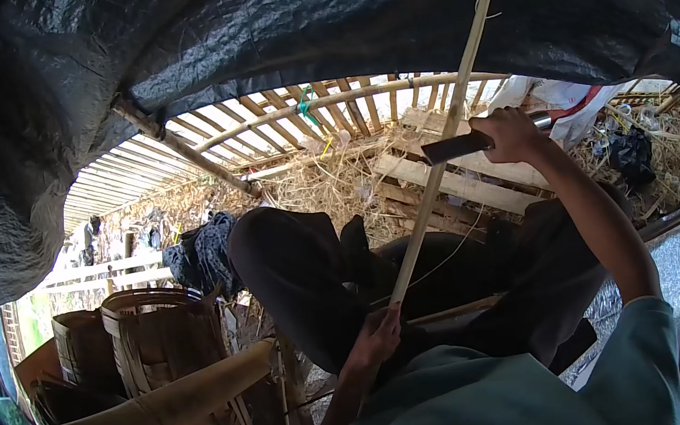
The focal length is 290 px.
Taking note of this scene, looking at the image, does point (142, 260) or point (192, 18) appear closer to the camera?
point (192, 18)

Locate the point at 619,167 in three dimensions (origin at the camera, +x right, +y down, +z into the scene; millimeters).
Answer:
(1426, -237, 929)

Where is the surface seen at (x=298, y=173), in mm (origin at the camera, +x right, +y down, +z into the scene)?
(-198, -181, 1338)

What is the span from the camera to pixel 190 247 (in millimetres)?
1276

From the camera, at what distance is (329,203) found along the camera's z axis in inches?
50.63

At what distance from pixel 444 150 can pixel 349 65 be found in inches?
19.39

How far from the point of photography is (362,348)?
1.181 ft

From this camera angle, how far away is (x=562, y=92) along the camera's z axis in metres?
0.73

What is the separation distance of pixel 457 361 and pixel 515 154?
1.142 ft

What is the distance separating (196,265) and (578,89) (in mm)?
1821

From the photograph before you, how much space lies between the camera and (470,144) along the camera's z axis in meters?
0.38

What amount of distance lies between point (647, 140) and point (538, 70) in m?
1.06

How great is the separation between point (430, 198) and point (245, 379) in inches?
20.78

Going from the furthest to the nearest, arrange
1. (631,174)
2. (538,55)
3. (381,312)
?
(631,174) > (538,55) > (381,312)

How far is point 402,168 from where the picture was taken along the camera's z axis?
36.88 inches

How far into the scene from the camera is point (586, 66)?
0.53 metres

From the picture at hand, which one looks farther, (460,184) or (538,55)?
(460,184)

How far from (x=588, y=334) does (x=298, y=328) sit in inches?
26.50

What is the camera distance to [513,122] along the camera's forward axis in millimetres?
347

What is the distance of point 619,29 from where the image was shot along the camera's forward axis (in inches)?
13.27

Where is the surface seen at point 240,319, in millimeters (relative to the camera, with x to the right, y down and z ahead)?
(-526, 541, 1339)

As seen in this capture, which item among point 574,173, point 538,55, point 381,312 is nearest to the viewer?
point 574,173
